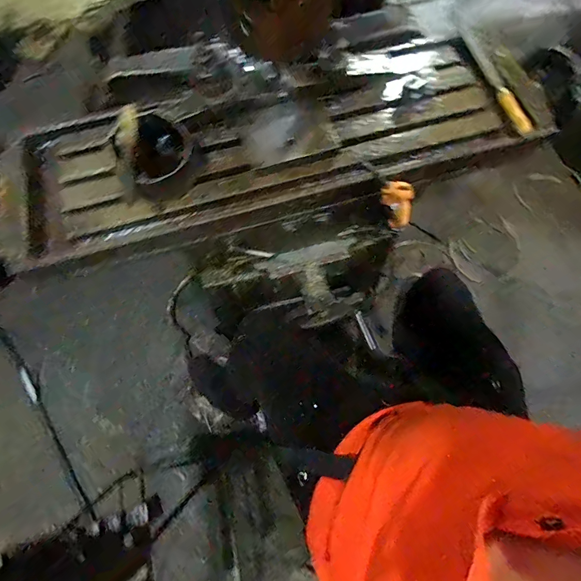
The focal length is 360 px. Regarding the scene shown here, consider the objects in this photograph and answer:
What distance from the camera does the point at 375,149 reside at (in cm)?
52.5

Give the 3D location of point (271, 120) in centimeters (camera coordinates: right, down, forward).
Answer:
(-2.8, -25.1, 51.2)

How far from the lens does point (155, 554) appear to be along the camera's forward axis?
1.091 m

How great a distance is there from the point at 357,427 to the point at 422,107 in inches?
19.46

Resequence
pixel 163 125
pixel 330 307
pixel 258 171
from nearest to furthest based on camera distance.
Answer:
pixel 163 125 → pixel 258 171 → pixel 330 307

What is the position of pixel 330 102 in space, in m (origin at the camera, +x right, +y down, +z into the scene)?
(0.060, -0.285, 0.527)

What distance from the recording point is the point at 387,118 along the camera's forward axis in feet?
1.758

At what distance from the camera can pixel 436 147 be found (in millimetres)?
529

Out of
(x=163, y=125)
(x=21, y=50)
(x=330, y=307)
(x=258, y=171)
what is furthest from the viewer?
(x=21, y=50)

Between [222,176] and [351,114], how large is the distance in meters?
0.218

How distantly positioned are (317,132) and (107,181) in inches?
12.43

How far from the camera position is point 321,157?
52.0 centimetres

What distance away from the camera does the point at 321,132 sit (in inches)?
20.67

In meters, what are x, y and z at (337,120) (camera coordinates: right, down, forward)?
(0.071, -0.259, 0.530)

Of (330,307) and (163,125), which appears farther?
(330,307)

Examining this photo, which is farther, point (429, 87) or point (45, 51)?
point (45, 51)

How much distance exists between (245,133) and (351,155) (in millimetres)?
159

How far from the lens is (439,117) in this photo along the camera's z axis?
0.537 metres

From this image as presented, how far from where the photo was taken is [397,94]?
53.4cm

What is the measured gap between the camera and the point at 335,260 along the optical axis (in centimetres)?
65.3

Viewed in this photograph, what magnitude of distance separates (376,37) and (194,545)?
1.496 meters

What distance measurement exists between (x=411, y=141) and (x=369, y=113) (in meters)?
0.078
